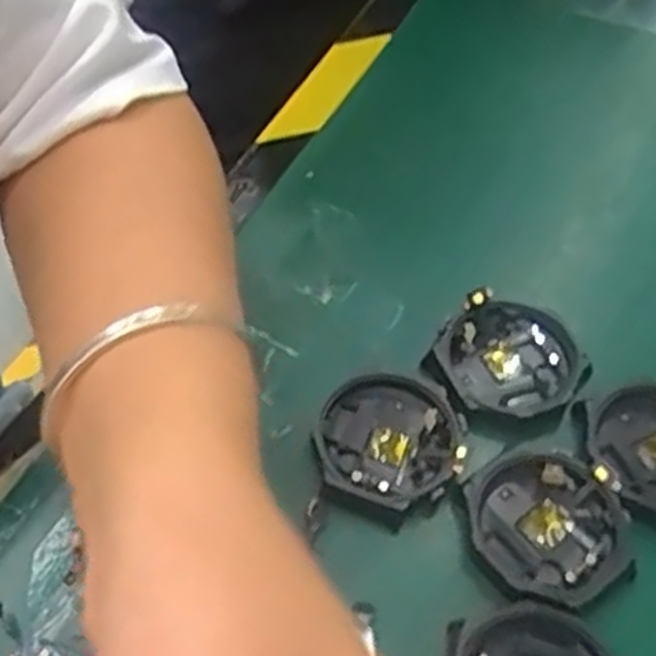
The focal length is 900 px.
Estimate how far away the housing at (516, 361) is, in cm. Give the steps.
Edge pixels: (445, 322), (564, 411)
Actual size ≈ 5.3 cm
Size in pixels = sqrt((564 - 445)^2 + (411 - 322)^2) = 149 px
Depth = focal length * actual size / size in pixels = 900 * 5.3 / 149 = 32.0 cm
